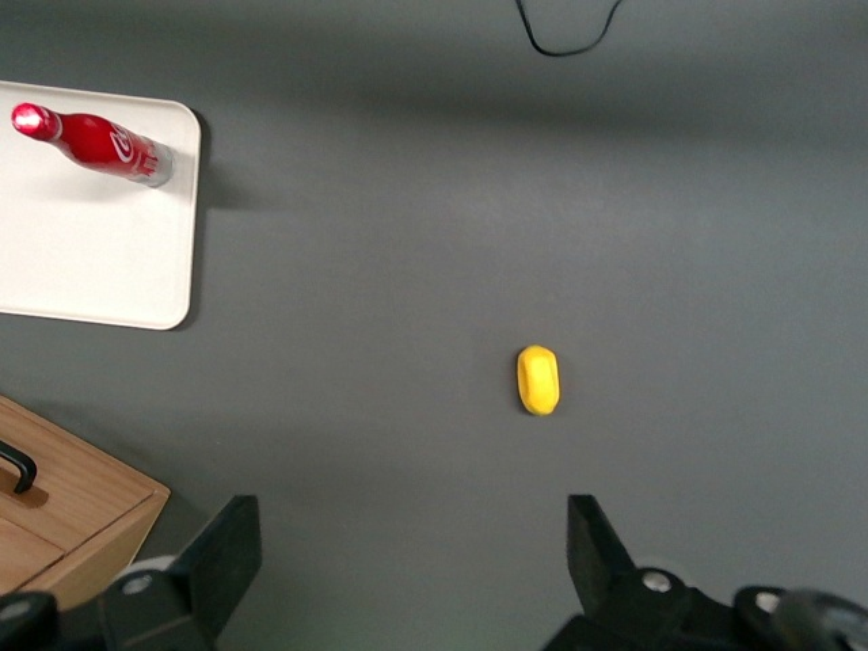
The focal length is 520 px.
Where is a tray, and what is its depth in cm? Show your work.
Location: (95, 244)
Edge pixels: (86, 320), (101, 94)
Size in pixels = √((101 - 86)² + (320 - 94)²) = 226 px
Real size ≈ 26.6 cm
Distance from the camera = focal length · real size / size in pixels = 520 · 26.6 / 226 = 61.2 cm
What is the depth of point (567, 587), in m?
0.669
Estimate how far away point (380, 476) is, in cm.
65.1
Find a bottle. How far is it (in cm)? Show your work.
Location: (91, 141)
Edge pixels: (84, 165), (100, 116)
Size in pixels = √((100 - 84)² + (165 - 116)²) = 52 px
Real size ≈ 4.9 cm
Distance from the camera = focal length · real size / size in pixels = 520 · 4.9 / 52 = 49.0 cm
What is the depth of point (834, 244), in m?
0.631
